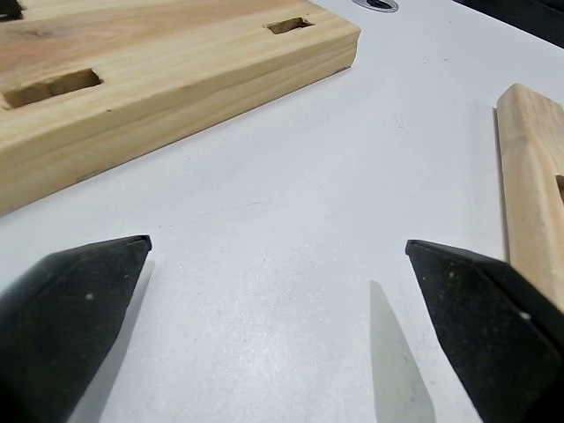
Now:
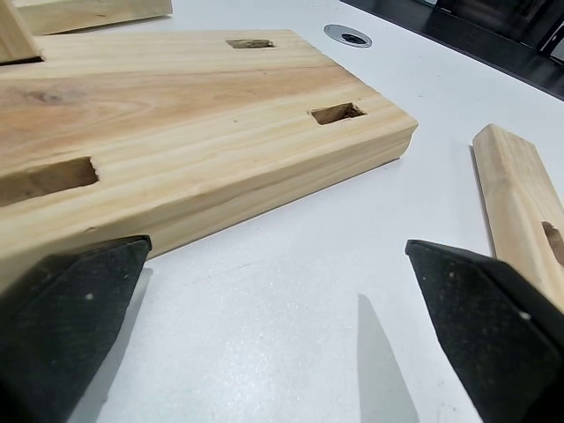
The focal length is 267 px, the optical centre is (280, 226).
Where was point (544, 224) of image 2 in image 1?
[558, 177]
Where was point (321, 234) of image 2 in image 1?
[327, 181]
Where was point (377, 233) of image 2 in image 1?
[384, 183]
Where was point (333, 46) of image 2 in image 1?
[356, 10]
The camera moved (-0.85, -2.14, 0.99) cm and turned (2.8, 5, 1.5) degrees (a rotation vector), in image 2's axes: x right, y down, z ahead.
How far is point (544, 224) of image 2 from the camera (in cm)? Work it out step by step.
Match in image 1: (558, 177)
Lens distortion: small
With the camera's turn undone = (558, 177) rotated by (-2.8, -5, -1.5) degrees = (510, 187)
Shift in y = 187 - 224 = -37 px
Pixels from centre = 187 - 226 = -39 px
Depth = (focal length * move down - pixels from centre * move ahead) / shift = (267 * (-2.14) - (-39) * 0.99) / (-37) = (-571.38 - (-38.61)) / (-37) = -532.77 / (-37) = 14.4 cm
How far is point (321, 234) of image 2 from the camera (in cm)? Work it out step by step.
Match in image 1: (327, 181)
Lens distortion: small
With the camera's turn undone = (327, 181) rotated by (-2.8, -5, -1.5) degrees = (302, 194)
Shift in y = 194 - 234 = -40 px
Pixels from centre = 194 - 226 = -32 px
Depth = (focal length * move down - pixels from centre * move ahead) / shift = (267 * (-2.14) - (-32) * 0.99) / (-40) = (-571.38 - (-31.68)) / (-40) = -539.7 / (-40) = 13.5 cm
